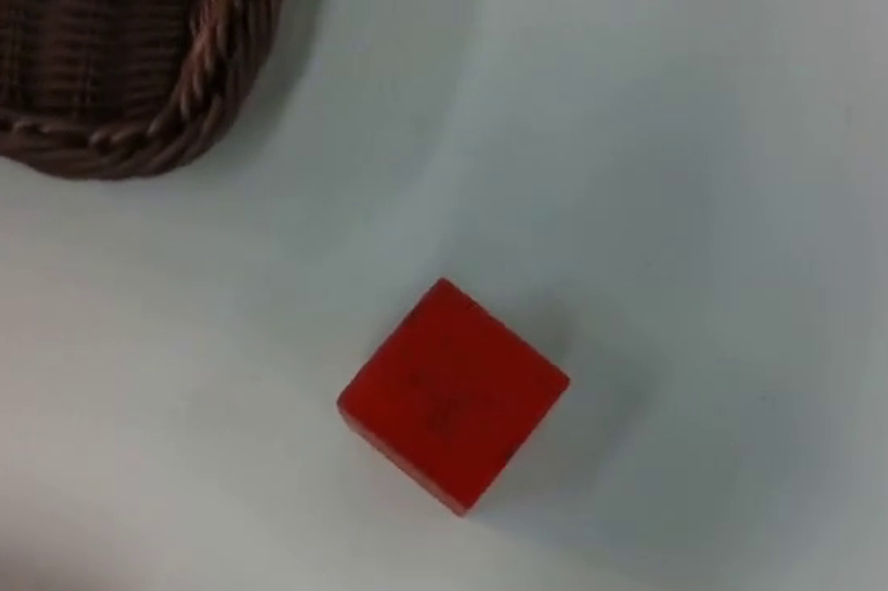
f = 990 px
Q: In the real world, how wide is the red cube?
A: About 5.0 centimeters.
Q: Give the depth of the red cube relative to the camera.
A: About 28.5 centimeters.
